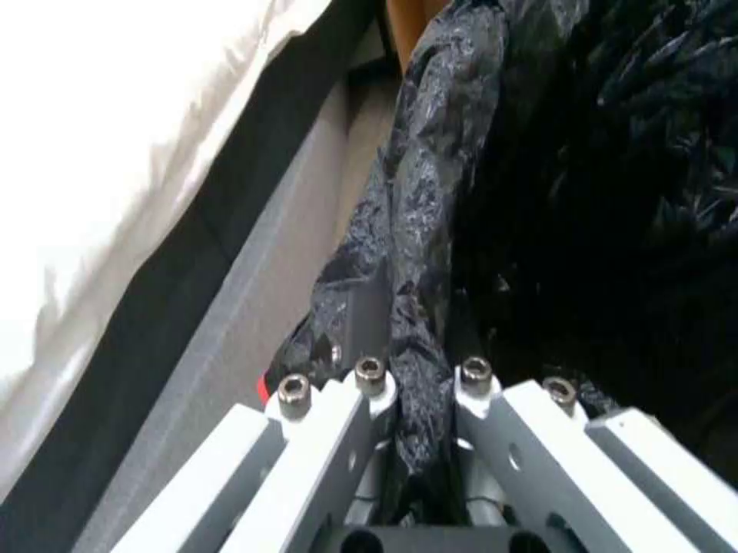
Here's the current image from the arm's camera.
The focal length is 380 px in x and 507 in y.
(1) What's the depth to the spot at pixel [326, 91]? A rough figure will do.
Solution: 763 millimeters
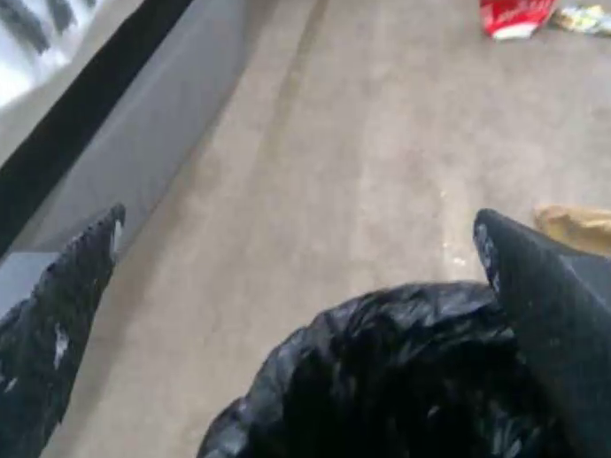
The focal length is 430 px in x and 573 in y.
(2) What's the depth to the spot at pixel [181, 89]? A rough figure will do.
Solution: 746 millimeters
